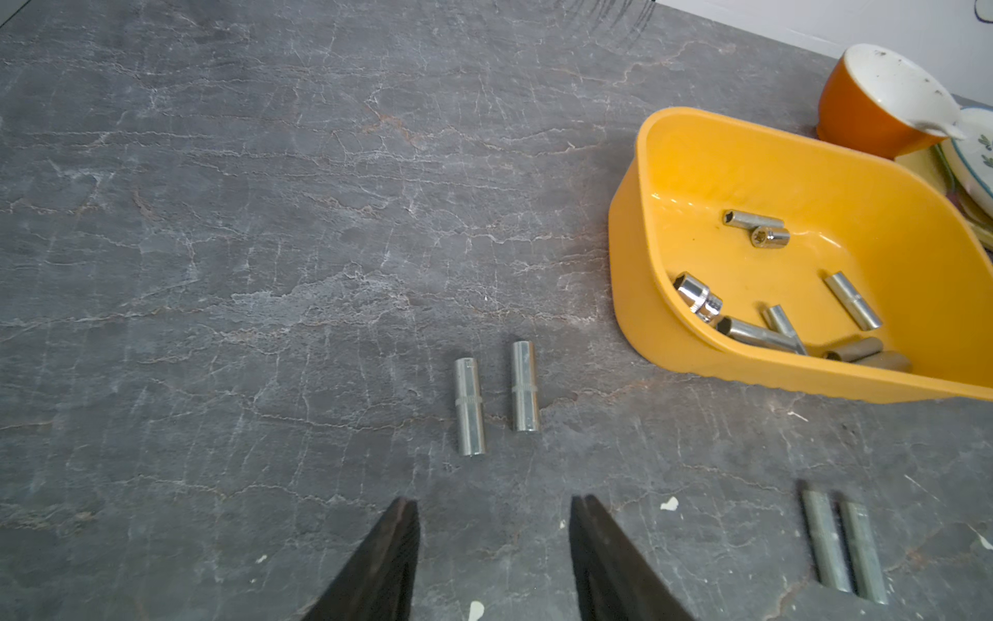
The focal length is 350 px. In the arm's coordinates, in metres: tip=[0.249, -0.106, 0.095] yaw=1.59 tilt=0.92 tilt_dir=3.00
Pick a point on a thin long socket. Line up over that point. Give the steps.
Thin long socket: pixel (467, 371)
Where the gripper would land: (456, 499)
Error right in the image ≈ 0.002 m
Error up in the image ≈ 0.060 m
Image right, in the arm's axes = (cos(yaw), sin(yaw)) = (cos(1.59), sin(1.59)) = (-0.019, 1.000)
Image up, in the arm's axes = (-sin(yaw), cos(yaw)) = (-1.000, -0.019)
Move = error right × image right + error up × image up = 0.002 × (-0.019, 1.000) + 0.060 × (-1.000, -0.019) = (-0.060, 0.001) m
New position = tip + move = (0.249, -0.106) + (-0.060, 0.001) = (0.189, -0.105) m
Distance to move = √((-0.060)² + 0.001²) = 0.060 m
Lined up before moving (within 0.02 m)? 0.060 ≥ 0.02, so no
